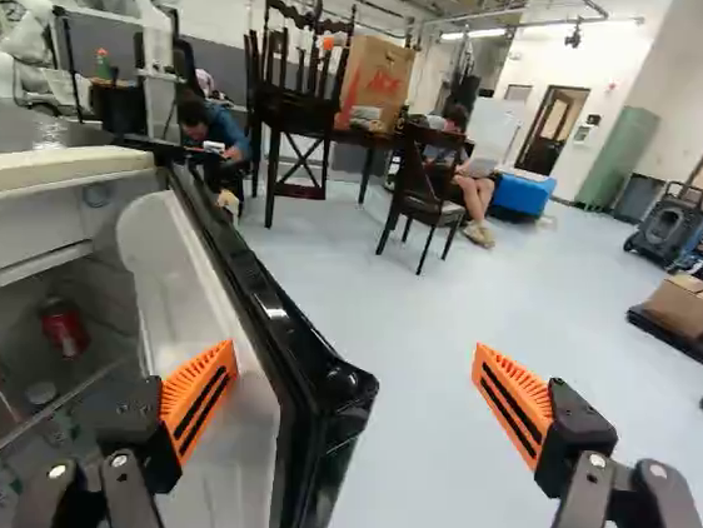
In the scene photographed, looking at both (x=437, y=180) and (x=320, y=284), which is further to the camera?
(x=437, y=180)

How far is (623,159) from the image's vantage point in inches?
218.55

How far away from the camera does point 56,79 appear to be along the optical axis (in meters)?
1.93

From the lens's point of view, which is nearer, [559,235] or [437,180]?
[437,180]

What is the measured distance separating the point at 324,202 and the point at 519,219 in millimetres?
2803

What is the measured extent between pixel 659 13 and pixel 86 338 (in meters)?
7.73

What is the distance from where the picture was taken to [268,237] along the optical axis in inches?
84.59

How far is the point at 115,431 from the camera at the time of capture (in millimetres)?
101

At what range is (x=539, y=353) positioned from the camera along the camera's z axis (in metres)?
1.55

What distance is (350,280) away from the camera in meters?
1.84

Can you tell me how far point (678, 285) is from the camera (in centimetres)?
203.7

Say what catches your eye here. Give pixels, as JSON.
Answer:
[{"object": "ajar fridge door", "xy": [274, 309]}]

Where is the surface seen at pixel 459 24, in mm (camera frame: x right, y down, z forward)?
(2378, -5235, 6730)

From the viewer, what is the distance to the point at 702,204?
336.8 centimetres

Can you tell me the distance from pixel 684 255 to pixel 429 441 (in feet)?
14.93

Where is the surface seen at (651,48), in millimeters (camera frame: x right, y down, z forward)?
(4759, -3436, 4626)

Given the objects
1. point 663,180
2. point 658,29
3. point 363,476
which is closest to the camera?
point 363,476

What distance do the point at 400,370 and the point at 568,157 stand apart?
6533 mm
